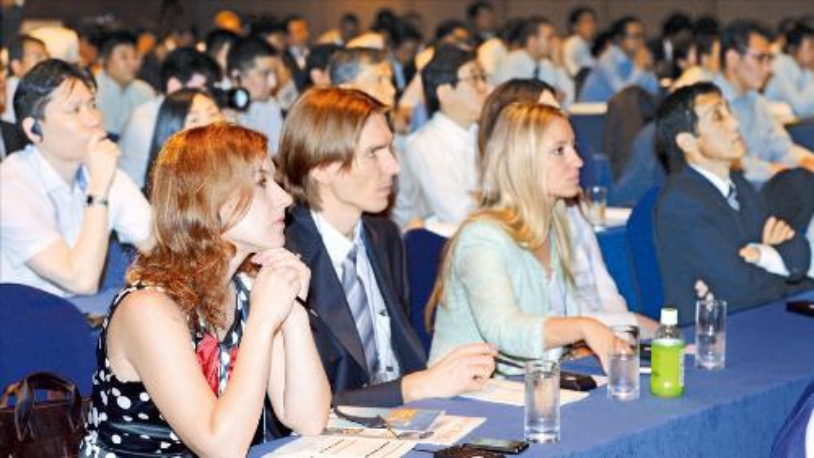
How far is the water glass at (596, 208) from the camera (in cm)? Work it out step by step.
Endpoints: (596, 185), (596, 232)
True size ≈ 21.0 cm
Size in pixels = 232 - 185 = 47 px
Focal length ≈ 1140 px
Depth = focal length * true size / size in pixels = 1140 * 21.0 / 47 = 509.4 cm
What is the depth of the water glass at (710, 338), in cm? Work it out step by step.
Endpoints: (711, 299), (710, 369)
True size ≈ 16.7 cm
Size in pixels = sqrt((711 - 710)^2 + (369 - 299)^2) = 70 px
Depth = focal length * true size / size in pixels = 1140 * 16.7 / 70 = 272.0 cm
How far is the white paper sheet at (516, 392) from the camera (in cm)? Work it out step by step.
Endpoints: (460, 396), (588, 394)
True size ≈ 27.7 cm
Size in pixels = sqrt((588 - 460)^2 + (396 - 394)^2) = 128 px
Depth = focal length * true size / size in pixels = 1140 * 27.7 / 128 = 246.7 cm
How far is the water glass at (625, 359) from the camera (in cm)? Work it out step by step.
Endpoints: (623, 325), (623, 400)
True size ≈ 15.9 cm
Size in pixels = 400 - 325 = 75 px
Depth = focal length * true size / size in pixels = 1140 * 15.9 / 75 = 241.7 cm
